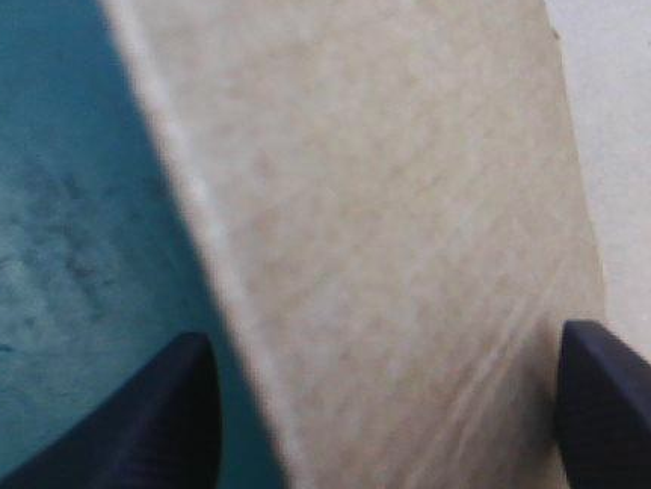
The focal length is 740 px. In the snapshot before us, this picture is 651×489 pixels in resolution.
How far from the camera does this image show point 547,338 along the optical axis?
5.38 inches

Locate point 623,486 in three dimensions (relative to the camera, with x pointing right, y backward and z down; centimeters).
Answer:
(3.7, -9.3, 3.0)

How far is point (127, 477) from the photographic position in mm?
86

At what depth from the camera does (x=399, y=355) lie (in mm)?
91

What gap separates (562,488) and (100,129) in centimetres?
12.0

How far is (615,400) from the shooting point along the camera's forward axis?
93 mm

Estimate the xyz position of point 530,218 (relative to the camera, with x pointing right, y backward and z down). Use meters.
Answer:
(0.038, -0.136, -0.005)

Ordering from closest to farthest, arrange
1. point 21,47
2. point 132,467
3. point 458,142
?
point 132,467
point 458,142
point 21,47

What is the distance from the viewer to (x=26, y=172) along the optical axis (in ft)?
0.563

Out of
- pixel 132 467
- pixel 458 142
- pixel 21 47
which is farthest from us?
pixel 21 47

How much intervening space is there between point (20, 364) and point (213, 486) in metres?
0.087

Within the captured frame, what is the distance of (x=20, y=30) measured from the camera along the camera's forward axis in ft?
0.531

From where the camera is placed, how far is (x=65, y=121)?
0.551 ft

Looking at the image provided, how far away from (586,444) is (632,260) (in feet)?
0.275

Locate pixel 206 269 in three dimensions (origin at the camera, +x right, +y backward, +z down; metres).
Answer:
(-0.028, -0.179, 0.006)

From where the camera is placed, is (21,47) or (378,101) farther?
(21,47)

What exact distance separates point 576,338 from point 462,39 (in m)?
0.050

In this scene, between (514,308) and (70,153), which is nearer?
(514,308)

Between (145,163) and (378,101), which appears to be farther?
(145,163)

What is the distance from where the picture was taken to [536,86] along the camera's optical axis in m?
0.147

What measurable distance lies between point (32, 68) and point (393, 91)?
0.101 m

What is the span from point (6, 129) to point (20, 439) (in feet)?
0.251

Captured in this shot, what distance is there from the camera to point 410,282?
9.5 centimetres
